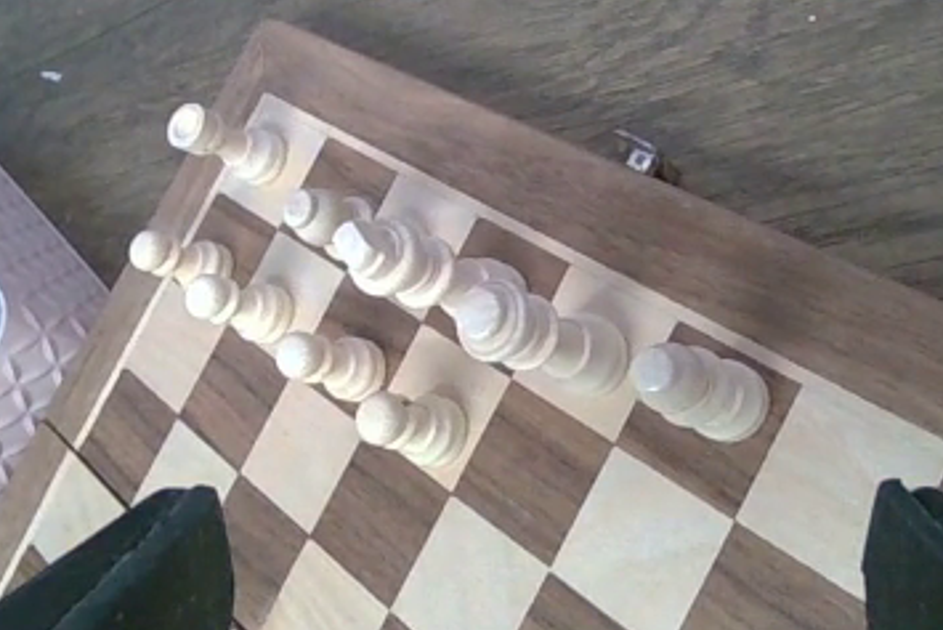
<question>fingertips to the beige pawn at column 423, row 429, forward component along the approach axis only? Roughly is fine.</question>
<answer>To be level with the beige pawn at column 423, row 429, the gripper must still advance 11 centimeters.</answer>
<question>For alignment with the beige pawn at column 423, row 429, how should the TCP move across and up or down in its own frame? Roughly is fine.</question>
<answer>To center the beige pawn at column 423, row 429 on the tool axis, the gripper moves 3 centimeters left and 8 centimeters down.</answer>
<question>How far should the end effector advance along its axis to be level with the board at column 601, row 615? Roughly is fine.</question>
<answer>Ignoring sideways offset, the board is ahead of the fingertips along the gripper's pointing direction by 8 centimeters.</answer>
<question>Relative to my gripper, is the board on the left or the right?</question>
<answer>To reach the board, the hand has to go right.</answer>
